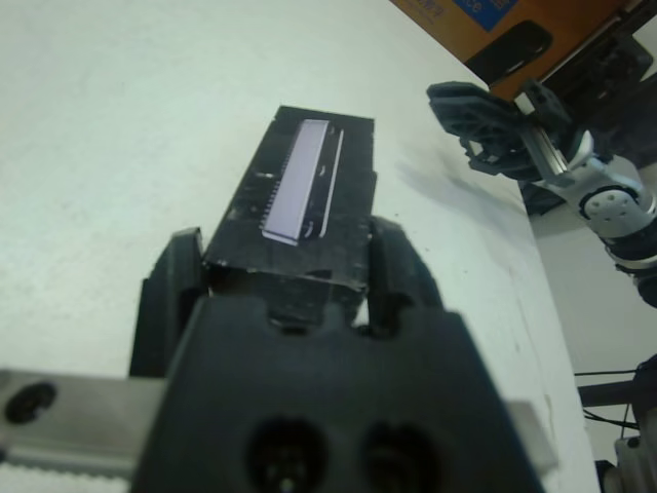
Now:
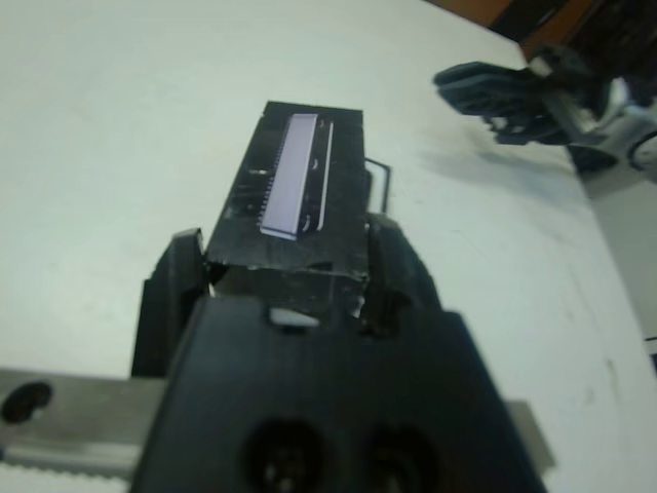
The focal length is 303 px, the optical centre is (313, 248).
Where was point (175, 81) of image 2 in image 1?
[147, 23]
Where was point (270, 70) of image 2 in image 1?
[258, 42]
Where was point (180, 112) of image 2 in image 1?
[147, 57]
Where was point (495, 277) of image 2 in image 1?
[455, 301]
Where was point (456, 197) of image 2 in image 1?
[427, 215]
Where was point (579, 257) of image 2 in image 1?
[526, 292]
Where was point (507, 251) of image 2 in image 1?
[467, 276]
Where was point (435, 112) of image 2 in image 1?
[415, 129]
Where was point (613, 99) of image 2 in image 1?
[582, 148]
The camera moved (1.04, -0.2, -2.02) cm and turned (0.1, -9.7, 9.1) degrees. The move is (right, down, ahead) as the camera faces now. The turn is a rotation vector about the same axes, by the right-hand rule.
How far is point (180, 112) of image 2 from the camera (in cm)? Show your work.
In image 1: (147, 57)
Lens distortion: small
Corrected for the turn = (147, 57) rotated by (-0.1, 9.7, -9.1) degrees = (184, 95)
Shift in y = 95 - 112 = -17 px
Pixels from centre = 95 - 248 = -153 px
Depth = (focal length * move down - pixels from centre * move ahead) / shift = (303 * (-0.2) - (-153) * (-2.02)) / (-17) = (-60.6 - 309.06) / (-17) = -369.66 / (-17) = 21.7 cm
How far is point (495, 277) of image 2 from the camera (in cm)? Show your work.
In image 1: (455, 301)
Lens distortion: small
Corrected for the turn = (455, 301) rotated by (-0.1, 9.7, -9.1) degrees = (531, 277)
Shift in x = 531 - 495 = 36 px
Pixels from centre = 531 - 313 = 218 px
Depth = (focal length * move right - pixels from centre * move ahead) / shift = (303 * 1.04 - 218 * (-2.02)) / 36 = (315.12 - (-440.36)) / 36 = 755.48 / 36 = 21.0 cm
